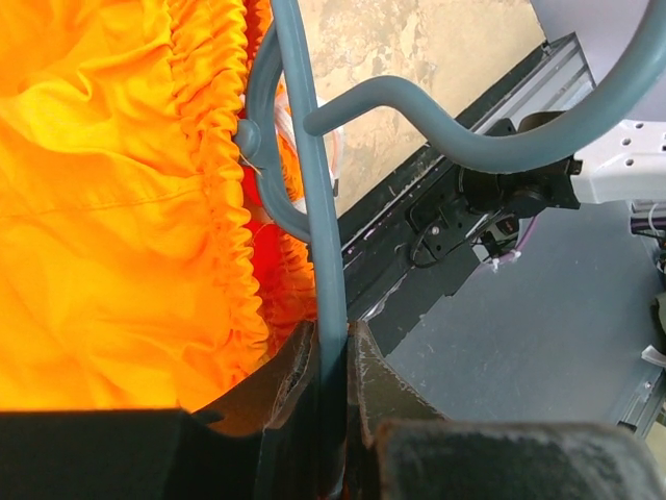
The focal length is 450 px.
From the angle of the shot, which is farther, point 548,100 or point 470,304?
point 548,100

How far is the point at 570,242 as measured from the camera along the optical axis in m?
0.605

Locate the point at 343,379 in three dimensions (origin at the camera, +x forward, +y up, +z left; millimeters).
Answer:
(93, -27, -2)

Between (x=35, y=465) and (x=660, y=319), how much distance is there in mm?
847

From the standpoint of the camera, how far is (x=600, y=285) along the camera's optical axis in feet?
2.095

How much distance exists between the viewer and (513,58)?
0.562m

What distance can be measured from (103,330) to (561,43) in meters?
0.664

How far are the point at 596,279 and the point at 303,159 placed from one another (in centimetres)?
65.5

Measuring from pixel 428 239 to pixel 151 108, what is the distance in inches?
13.24

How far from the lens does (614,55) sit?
23.09 inches

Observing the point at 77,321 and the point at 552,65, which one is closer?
the point at 77,321

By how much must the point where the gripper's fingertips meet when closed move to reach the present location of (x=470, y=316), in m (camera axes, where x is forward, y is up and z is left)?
(0.368, -0.051, -0.161)

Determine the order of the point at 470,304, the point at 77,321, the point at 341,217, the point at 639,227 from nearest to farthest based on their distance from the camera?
the point at 77,321 < the point at 341,217 < the point at 470,304 < the point at 639,227

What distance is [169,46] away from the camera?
0.192 metres

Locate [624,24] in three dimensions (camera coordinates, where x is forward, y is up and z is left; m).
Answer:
(0.554, 0.292, -0.379)

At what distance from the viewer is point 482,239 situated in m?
0.524

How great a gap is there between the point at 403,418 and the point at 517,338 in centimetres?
53.5

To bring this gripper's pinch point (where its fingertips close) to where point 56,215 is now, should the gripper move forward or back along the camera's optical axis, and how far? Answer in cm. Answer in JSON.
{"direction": "forward", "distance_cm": 8.1}

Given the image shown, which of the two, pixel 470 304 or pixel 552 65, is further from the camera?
pixel 552 65

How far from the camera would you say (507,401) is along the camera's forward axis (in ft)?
1.786

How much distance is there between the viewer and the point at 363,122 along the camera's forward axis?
455mm

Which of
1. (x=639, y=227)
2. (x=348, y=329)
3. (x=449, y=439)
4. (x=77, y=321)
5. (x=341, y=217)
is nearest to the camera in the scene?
(x=449, y=439)

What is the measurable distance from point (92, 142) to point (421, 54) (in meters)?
0.388

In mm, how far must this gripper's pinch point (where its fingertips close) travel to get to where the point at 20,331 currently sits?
209

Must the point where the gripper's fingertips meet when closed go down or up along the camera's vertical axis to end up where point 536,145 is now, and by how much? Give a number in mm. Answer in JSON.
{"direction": "up", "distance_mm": 48}

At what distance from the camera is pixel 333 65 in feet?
1.442

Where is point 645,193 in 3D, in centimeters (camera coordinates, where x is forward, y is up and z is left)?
(34.2, 4.6, -25.2)
